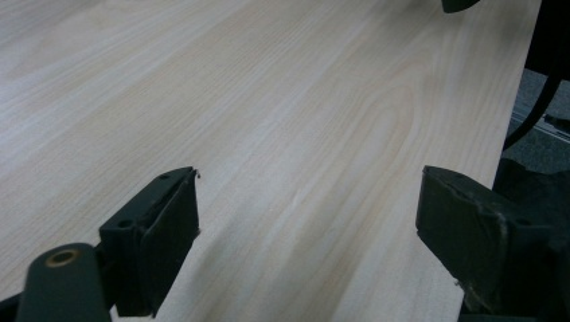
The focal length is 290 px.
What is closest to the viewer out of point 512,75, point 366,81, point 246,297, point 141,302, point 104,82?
point 141,302

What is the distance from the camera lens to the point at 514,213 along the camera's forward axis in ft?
0.207

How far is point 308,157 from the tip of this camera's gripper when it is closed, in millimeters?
33

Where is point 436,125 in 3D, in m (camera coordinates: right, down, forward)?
(0.088, -0.020, 0.167)

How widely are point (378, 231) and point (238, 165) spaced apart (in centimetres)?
6.9

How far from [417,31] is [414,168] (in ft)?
0.423

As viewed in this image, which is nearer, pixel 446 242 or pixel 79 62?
pixel 446 242

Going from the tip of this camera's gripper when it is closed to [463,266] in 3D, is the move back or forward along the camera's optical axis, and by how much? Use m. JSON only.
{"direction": "back", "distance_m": 0.040}

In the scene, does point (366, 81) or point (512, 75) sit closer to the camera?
point (366, 81)

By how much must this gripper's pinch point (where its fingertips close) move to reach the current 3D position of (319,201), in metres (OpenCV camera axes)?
(0.005, 0.012, 0.019)

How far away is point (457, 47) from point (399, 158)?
0.406 feet

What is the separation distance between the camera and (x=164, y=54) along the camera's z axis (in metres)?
0.175

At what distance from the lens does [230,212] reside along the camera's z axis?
0.124 meters

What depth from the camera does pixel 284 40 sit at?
194 millimetres

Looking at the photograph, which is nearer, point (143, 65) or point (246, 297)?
point (246, 297)

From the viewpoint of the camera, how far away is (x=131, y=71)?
0.164 m

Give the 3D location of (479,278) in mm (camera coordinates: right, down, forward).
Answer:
(46, 28, 67)

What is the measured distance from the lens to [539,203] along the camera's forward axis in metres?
0.230

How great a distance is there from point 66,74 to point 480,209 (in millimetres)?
196

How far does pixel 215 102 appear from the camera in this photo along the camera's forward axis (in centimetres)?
15.8

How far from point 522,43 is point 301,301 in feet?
0.849

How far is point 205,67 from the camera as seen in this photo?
6.77 inches

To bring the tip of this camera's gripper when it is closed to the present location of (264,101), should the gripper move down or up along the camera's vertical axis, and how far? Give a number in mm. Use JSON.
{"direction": "up", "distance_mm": 39}

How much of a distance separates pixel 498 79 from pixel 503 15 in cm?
9.6

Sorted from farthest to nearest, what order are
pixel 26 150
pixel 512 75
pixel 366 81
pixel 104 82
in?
pixel 512 75, pixel 366 81, pixel 104 82, pixel 26 150

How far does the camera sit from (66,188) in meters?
0.122

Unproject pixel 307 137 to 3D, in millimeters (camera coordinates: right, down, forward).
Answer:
(12, -12, 151)
